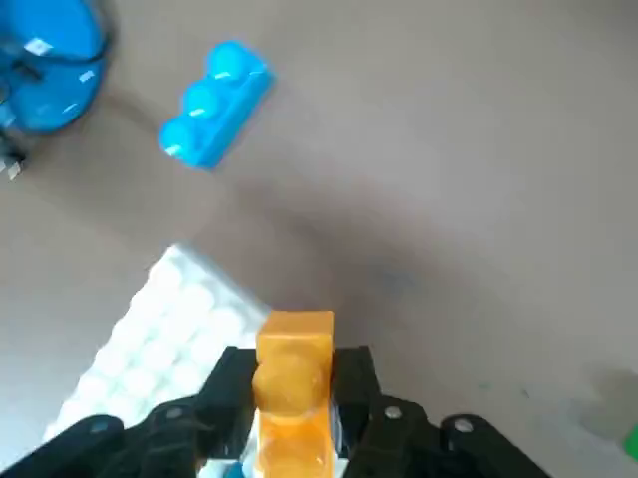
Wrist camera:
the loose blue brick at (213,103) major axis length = 9.7 cm
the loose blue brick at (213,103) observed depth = 27.6 cm
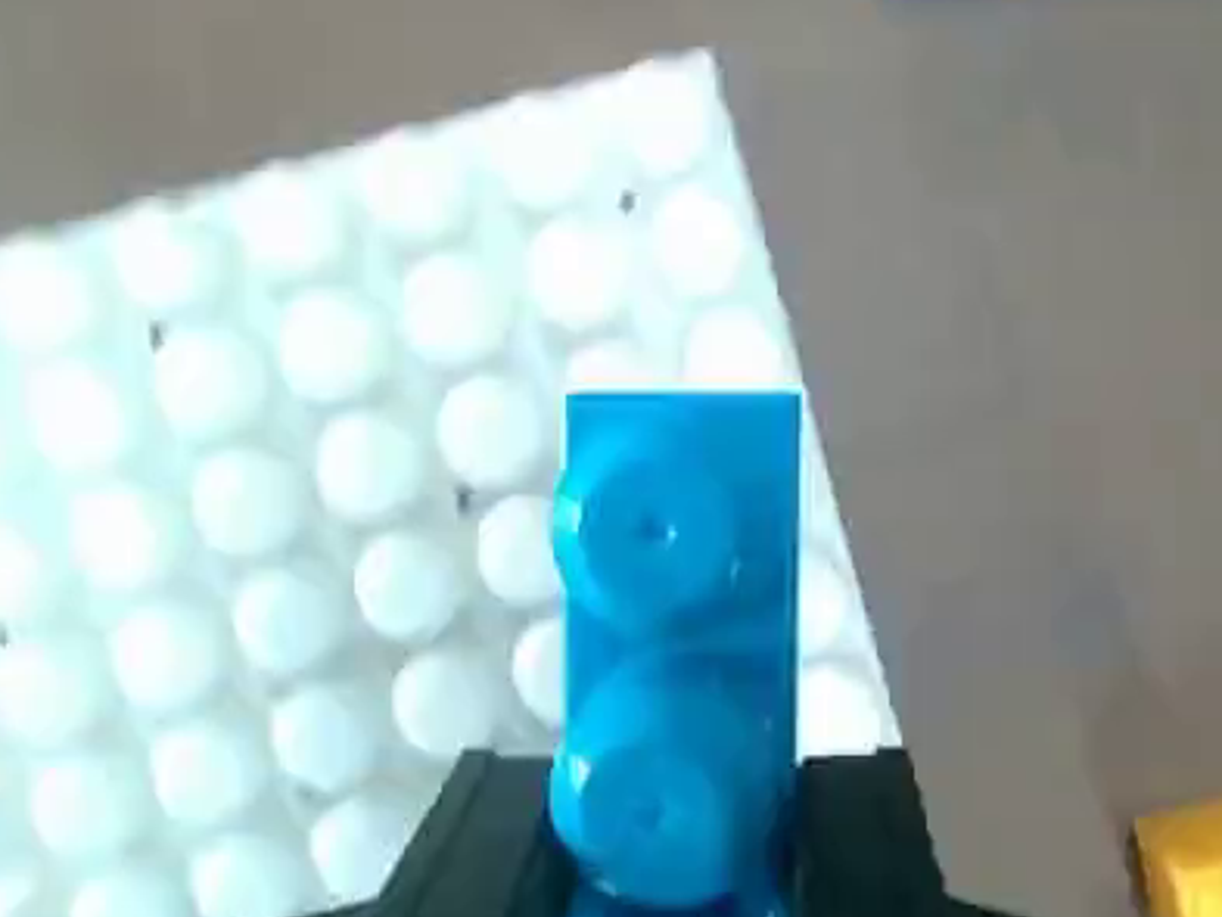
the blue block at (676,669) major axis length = 5.5 cm
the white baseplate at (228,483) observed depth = 29.7 cm
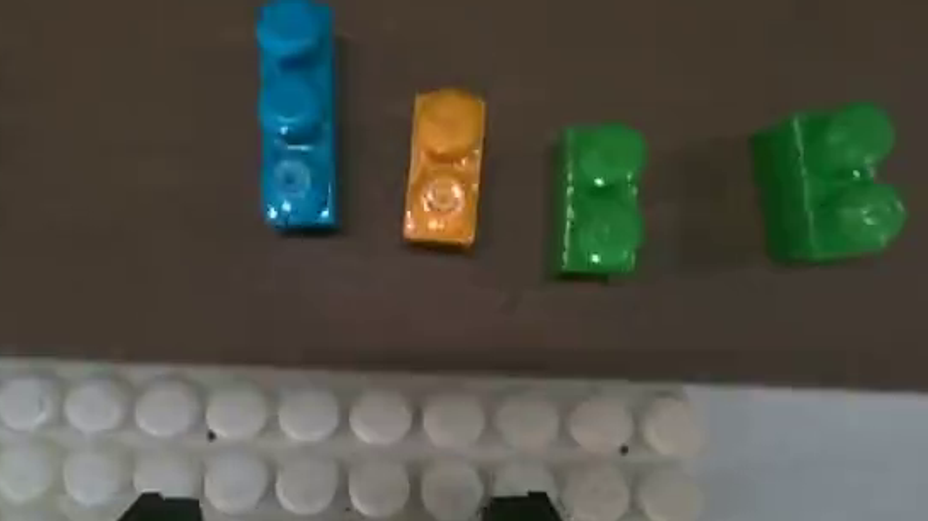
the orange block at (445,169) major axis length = 6.4 cm
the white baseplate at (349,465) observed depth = 28.8 cm
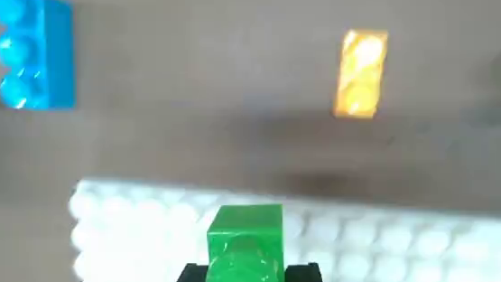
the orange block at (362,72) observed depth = 26.0 cm
